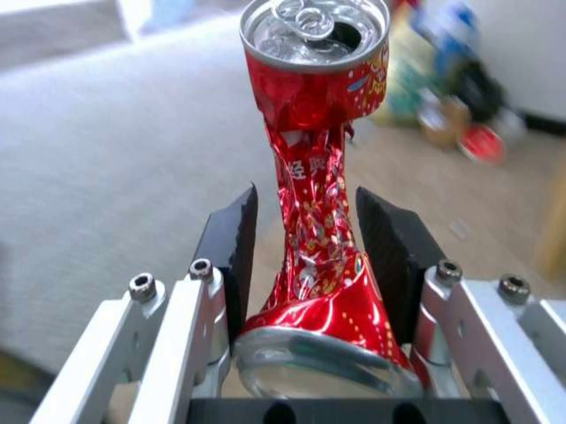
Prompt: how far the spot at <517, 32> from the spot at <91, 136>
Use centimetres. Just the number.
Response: 164.6

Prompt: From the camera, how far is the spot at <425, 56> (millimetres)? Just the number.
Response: 1021

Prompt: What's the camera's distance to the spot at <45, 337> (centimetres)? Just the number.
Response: 59.1

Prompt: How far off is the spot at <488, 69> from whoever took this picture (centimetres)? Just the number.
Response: 106.7

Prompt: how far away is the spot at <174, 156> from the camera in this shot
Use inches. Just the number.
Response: 41.7

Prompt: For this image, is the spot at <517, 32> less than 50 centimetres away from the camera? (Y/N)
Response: N.

